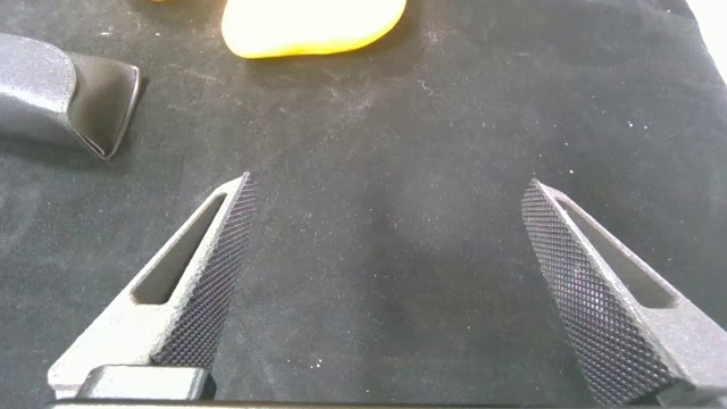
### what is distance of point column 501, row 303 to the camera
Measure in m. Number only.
0.269

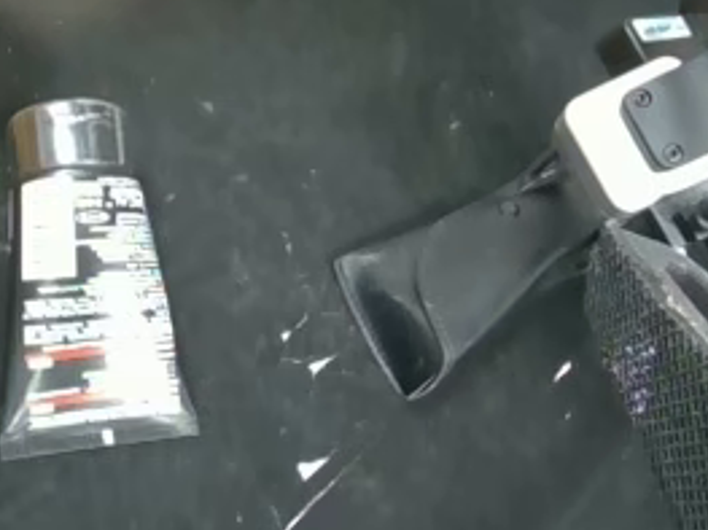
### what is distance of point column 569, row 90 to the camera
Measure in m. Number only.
0.530

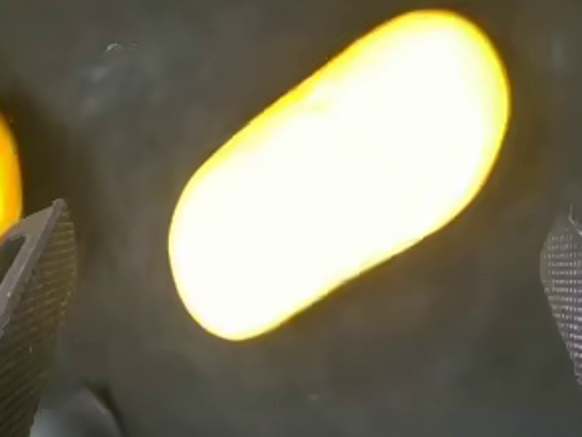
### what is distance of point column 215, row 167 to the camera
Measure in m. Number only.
0.195

